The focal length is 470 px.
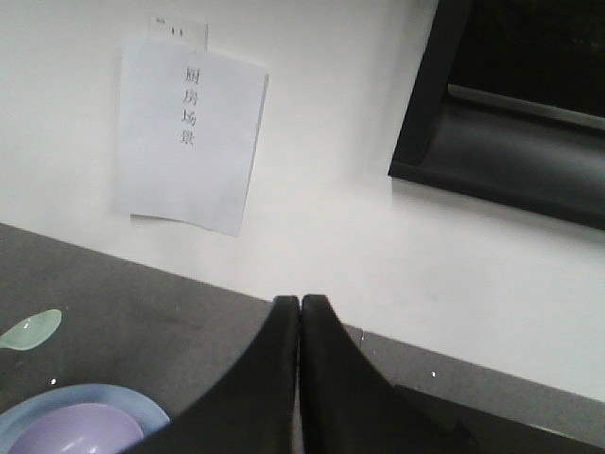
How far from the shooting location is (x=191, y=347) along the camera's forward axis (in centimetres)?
70.9

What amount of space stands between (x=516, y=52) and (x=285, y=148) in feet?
1.071

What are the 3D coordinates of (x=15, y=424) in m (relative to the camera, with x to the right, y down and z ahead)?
(-0.322, 0.238, 0.531)

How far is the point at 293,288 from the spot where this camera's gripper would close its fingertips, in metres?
0.694

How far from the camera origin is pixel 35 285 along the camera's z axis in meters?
0.773

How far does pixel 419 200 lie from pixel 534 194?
154 millimetres

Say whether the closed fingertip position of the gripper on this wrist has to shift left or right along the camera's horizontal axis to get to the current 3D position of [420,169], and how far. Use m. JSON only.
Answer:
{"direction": "right", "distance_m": 0.149}

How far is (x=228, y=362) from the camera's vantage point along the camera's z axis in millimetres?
694

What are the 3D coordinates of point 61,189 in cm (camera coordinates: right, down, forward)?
(-42.4, -4.1, 83.3)

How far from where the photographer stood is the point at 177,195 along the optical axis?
771 mm

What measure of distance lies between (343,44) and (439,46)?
133 millimetres

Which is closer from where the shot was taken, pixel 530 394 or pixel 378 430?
pixel 378 430

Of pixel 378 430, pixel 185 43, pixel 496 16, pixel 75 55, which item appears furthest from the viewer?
pixel 75 55

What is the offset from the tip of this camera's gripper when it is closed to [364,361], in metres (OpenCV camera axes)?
(0.011, -0.003, -0.035)

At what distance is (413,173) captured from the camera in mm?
602

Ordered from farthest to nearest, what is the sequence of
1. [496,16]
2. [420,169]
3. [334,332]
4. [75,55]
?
[75,55] > [420,169] > [496,16] > [334,332]

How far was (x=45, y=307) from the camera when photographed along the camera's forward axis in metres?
0.732

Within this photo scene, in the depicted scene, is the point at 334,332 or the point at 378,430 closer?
the point at 378,430

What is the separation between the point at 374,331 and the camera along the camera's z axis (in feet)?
2.633

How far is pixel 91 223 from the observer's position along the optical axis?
85.2cm

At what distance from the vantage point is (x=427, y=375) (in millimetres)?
736

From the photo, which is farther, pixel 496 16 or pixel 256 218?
pixel 256 218

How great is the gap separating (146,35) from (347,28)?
0.288 metres

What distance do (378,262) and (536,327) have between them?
0.846ft

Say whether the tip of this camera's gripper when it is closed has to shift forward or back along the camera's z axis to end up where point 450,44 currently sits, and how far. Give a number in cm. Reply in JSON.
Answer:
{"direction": "forward", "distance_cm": 41.5}

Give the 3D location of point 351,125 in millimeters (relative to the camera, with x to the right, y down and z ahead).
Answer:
(69, -123, 662)

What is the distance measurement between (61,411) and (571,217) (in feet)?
2.079
